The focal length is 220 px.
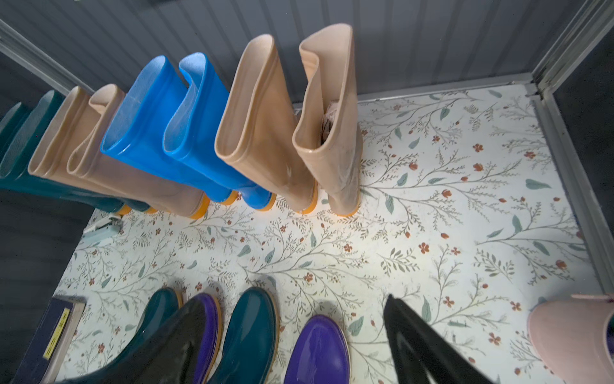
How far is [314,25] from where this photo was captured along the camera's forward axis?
0.433 m

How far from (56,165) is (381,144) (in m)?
0.584

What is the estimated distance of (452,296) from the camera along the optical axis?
337 millimetres

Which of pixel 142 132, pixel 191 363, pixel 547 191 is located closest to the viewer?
pixel 191 363

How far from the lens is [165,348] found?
0.069m

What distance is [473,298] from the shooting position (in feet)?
1.078

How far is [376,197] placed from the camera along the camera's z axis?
431 mm

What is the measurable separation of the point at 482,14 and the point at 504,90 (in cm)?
15.2

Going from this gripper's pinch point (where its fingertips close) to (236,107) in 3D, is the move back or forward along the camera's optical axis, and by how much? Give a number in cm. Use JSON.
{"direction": "forward", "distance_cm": 15.2}

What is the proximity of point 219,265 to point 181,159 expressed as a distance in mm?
289

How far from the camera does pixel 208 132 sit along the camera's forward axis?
0.923 feet

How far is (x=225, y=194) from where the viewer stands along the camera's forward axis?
19.07 inches

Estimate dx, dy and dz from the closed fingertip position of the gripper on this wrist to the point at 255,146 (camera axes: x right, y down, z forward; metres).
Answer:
(-0.047, -0.094, 0.148)

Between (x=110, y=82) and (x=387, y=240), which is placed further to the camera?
(x=110, y=82)

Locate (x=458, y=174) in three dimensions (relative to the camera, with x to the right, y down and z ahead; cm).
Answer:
(30.4, -2.5, 40.5)

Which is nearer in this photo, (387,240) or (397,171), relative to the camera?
(387,240)

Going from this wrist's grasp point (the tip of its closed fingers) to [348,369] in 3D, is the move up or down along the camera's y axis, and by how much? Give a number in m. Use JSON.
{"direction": "down", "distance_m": 0.202}

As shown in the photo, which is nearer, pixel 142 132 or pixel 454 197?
pixel 142 132

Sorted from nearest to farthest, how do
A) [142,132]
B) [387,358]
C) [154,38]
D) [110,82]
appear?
[142,132], [387,358], [154,38], [110,82]

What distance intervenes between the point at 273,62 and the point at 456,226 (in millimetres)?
383

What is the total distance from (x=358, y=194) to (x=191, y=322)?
0.371 m

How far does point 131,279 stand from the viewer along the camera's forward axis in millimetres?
521

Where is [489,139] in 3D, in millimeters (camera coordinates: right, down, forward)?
(370, -87, 413)

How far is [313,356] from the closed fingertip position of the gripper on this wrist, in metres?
0.295

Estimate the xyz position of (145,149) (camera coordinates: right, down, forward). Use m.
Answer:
(-0.221, -0.052, 0.314)

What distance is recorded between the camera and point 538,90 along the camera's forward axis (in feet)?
1.440

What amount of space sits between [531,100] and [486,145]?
5.07 inches
